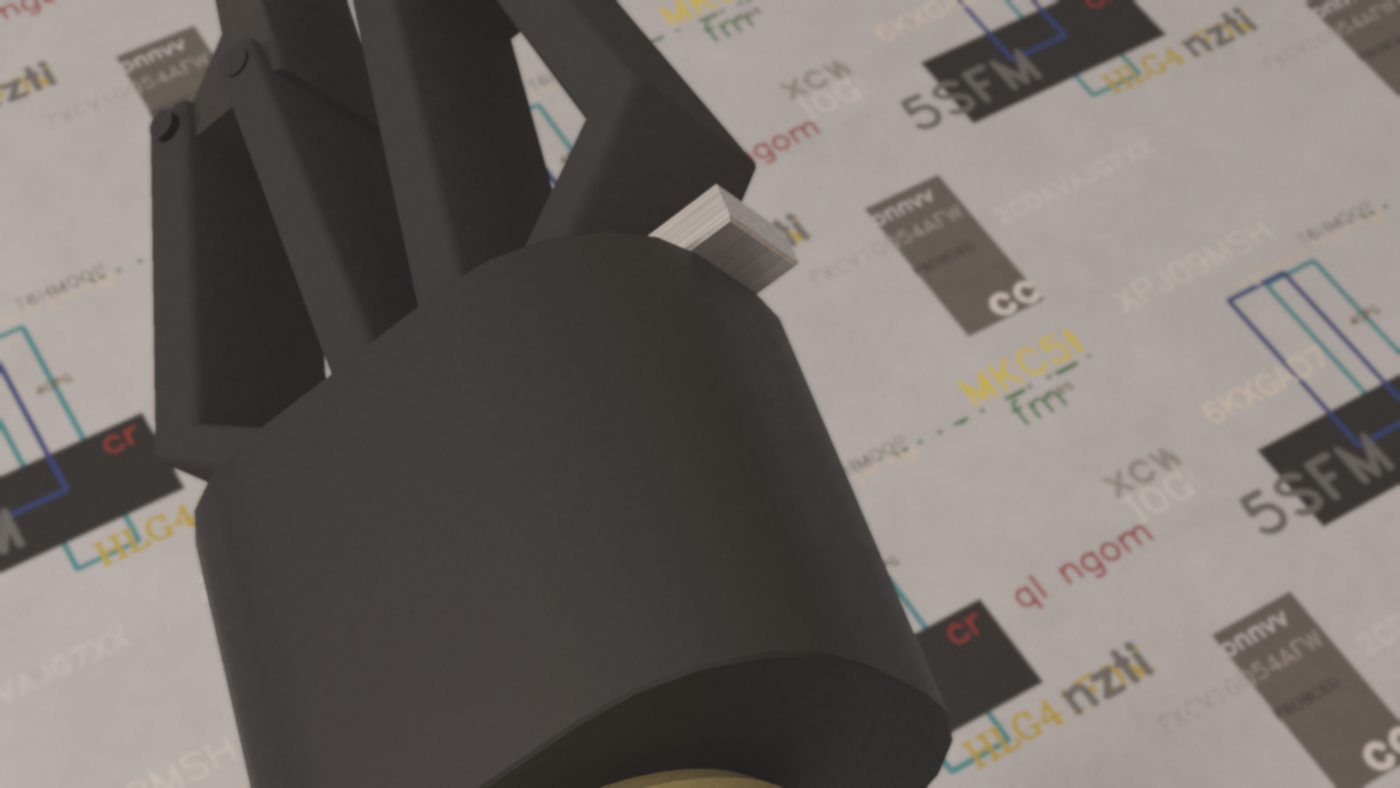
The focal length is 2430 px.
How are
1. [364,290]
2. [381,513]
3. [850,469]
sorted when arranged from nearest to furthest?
[381,513] < [364,290] < [850,469]

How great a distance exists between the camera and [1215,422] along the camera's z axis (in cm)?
136.3

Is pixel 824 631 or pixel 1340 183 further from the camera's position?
pixel 1340 183

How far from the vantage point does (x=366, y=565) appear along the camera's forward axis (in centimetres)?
27.2

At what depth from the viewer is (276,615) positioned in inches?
10.96

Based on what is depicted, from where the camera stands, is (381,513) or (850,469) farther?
(850,469)

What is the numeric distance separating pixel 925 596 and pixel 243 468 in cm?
102.5

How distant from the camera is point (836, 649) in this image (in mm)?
254

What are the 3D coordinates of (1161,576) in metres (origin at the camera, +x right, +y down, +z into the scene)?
(0.248, 0.098, 1.305)

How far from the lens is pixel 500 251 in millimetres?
313

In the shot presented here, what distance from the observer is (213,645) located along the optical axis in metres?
1.271

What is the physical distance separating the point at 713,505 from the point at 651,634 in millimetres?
18

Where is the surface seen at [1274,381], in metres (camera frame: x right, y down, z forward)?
(0.326, -0.007, 1.379)

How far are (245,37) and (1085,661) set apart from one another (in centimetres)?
98.3

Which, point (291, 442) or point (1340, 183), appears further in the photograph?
point (1340, 183)

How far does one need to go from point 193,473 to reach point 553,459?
83mm

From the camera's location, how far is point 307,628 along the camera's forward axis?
0.274 m

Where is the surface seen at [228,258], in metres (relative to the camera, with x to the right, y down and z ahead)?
(-0.066, -0.019, 0.342)

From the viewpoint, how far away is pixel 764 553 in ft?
0.845

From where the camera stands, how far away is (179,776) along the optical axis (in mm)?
1228

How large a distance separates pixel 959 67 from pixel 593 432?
1278 millimetres

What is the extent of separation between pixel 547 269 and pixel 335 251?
0.163 ft

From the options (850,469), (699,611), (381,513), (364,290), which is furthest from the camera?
(850,469)
